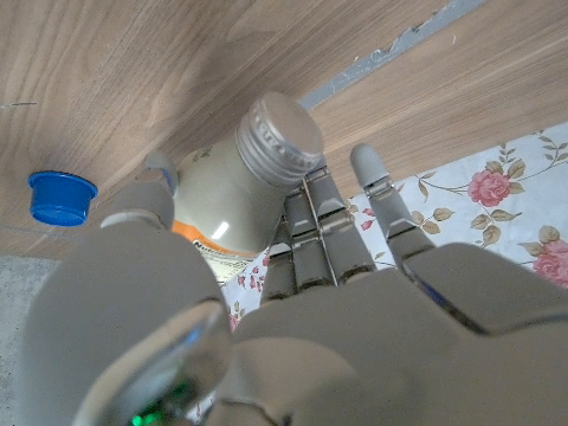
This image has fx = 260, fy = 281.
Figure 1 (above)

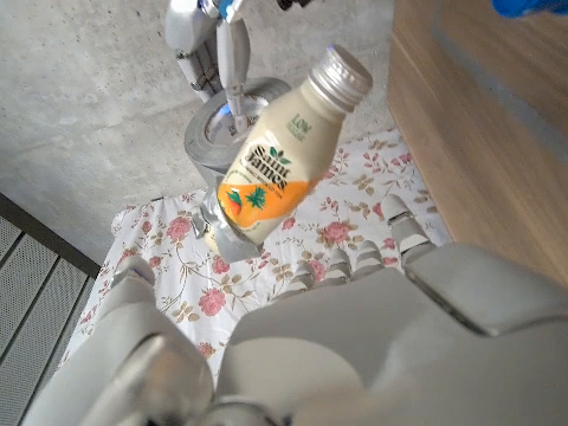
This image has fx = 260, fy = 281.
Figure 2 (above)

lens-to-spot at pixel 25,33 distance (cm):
62.0
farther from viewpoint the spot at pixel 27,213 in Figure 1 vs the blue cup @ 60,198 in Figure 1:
spot at pixel 27,213 in Figure 1
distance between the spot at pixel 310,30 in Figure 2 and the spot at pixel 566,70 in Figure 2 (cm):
53.4
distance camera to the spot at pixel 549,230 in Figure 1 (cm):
36.6
